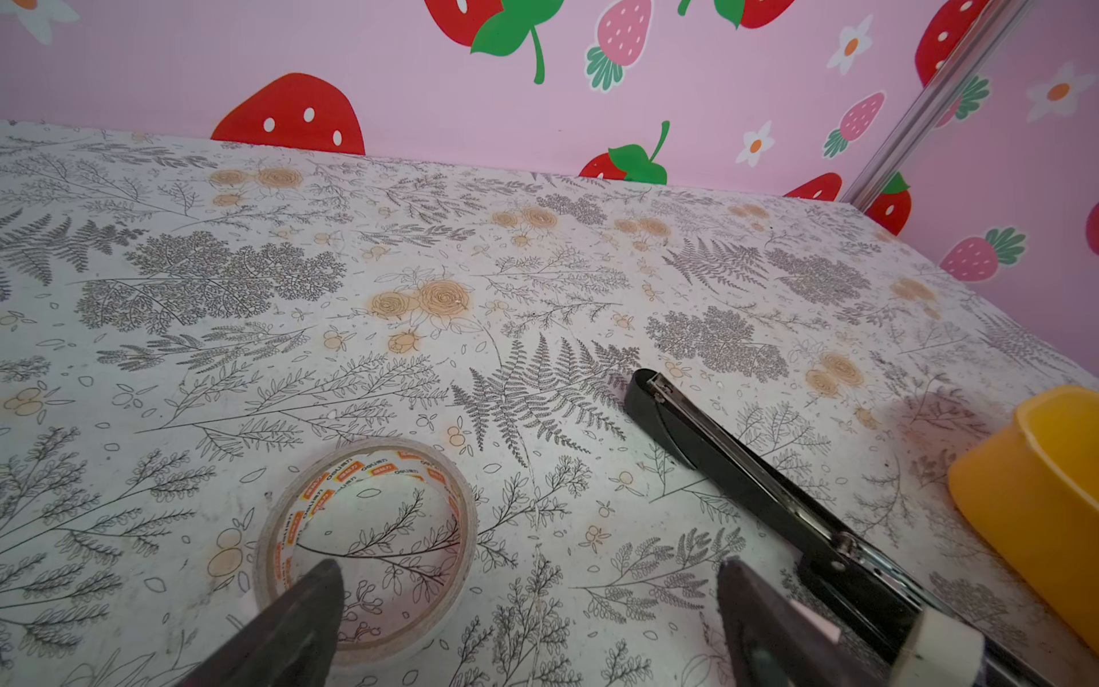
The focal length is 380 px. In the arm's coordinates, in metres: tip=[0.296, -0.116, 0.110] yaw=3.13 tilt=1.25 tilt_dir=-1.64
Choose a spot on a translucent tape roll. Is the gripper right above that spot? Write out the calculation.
Translucent tape roll: at (379, 509)
Where the gripper would land: (488, 664)
Gap right in the image ≈ -0.061 m
Gap up in the image ≈ 0.060 m
Image right, in the arm's axes = (cos(yaw), sin(yaw)) = (cos(3.13), sin(3.13)) = (-1.000, 0.012)
Image up, in the arm's axes = (-sin(yaw), cos(yaw)) = (-0.012, -1.000)
Move = gap right · image right + gap up · image up = -0.061 · (-1.000, 0.012) + 0.060 · (-0.012, -1.000) = (0.060, -0.061) m
Goal = tip + move = (0.296, -0.116) + (0.060, -0.061) = (0.356, -0.177) m
Length of the move = √(0.060² + (-0.061)²) = 0.086 m
Lined up (within 0.02 m)? 0.086 ≥ 0.02, so no
